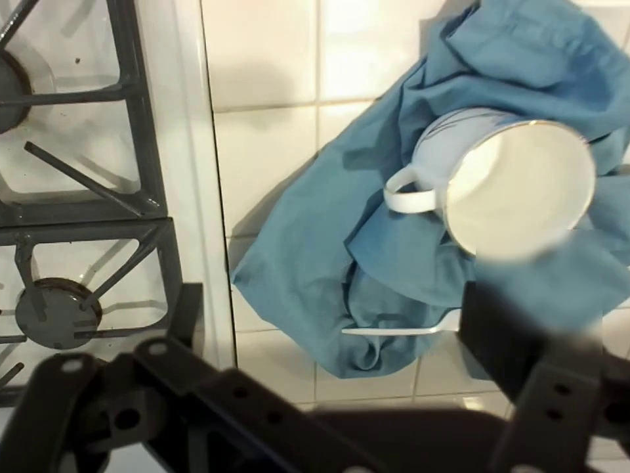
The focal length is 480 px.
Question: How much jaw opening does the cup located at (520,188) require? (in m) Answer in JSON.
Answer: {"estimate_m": 0.114}

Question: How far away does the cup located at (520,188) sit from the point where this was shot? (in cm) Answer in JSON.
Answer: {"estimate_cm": 31.1}

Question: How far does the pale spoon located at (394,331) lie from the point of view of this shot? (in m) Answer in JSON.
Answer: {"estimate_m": 0.465}

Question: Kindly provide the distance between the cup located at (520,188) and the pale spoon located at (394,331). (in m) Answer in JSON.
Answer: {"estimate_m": 0.199}

